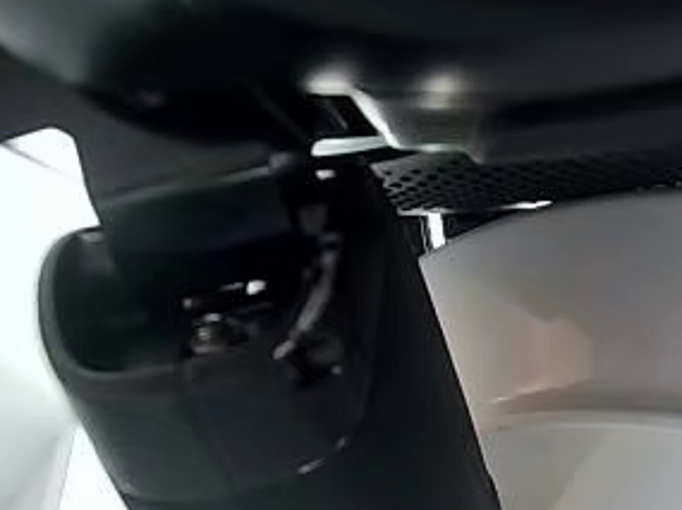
| camera-to-pixel (372, 243) distance | 61 millimeters |
| depth at pixel (587, 302) | 103 millimeters |
| d(pixel (350, 410), pixel (372, 243)) | 14 millimeters |
